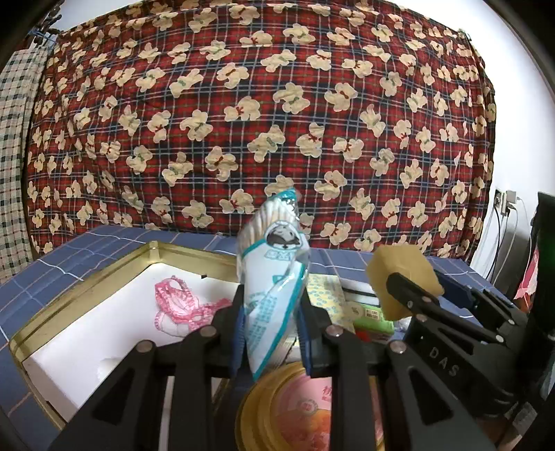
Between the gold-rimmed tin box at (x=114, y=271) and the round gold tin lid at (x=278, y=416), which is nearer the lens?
round gold tin lid
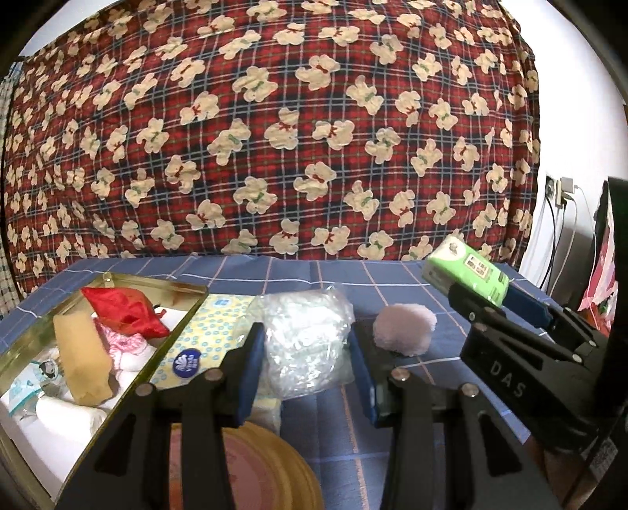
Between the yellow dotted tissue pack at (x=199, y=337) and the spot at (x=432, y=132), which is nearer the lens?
yellow dotted tissue pack at (x=199, y=337)
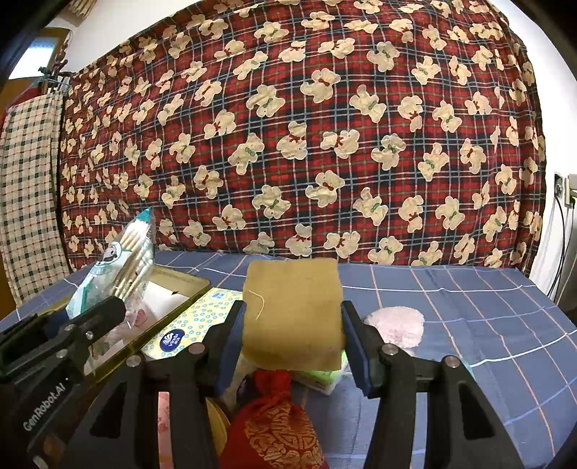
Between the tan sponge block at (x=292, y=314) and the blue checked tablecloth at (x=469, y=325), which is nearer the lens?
tan sponge block
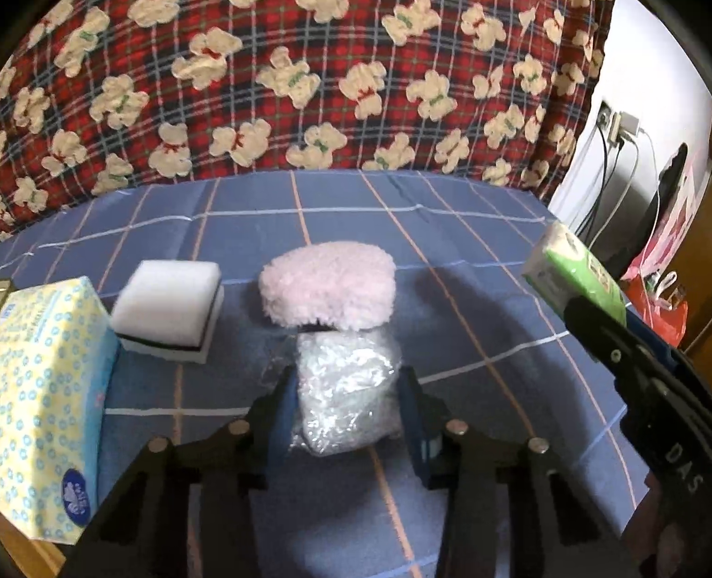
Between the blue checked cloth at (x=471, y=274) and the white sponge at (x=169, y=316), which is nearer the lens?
white sponge
